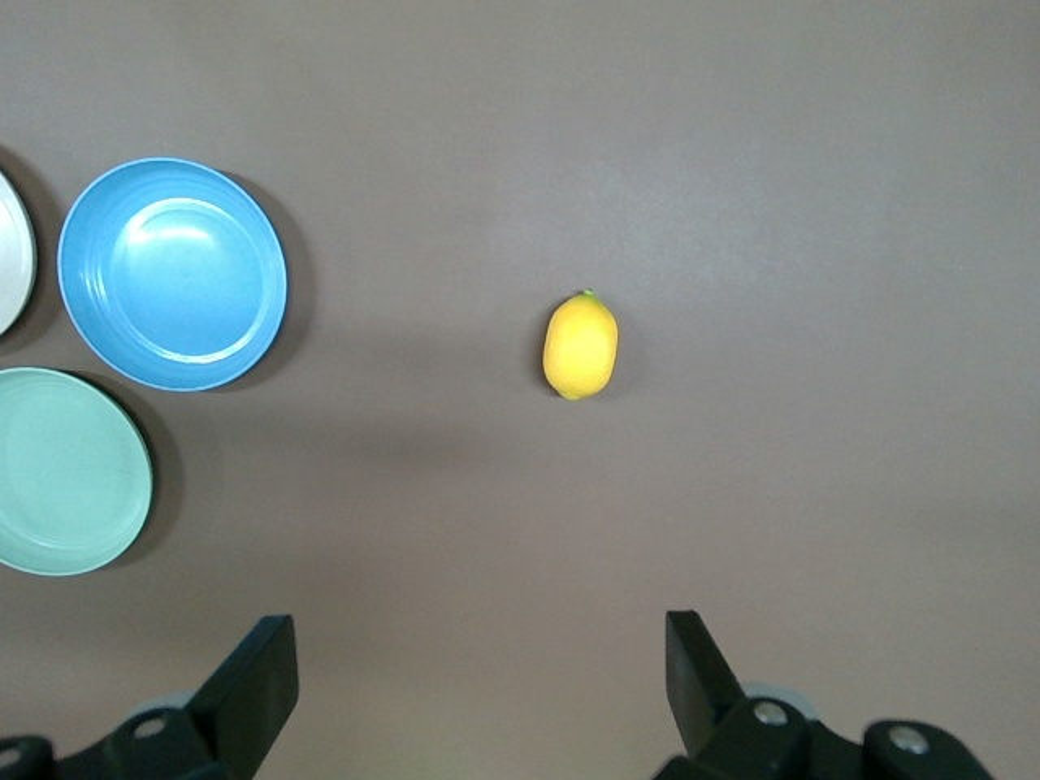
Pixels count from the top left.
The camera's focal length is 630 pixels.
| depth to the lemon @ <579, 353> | 51.5 centimeters |
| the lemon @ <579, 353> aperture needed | 5.7 centimeters |
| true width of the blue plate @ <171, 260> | 19.4 centimeters |
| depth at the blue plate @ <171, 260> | 55.2 centimeters |
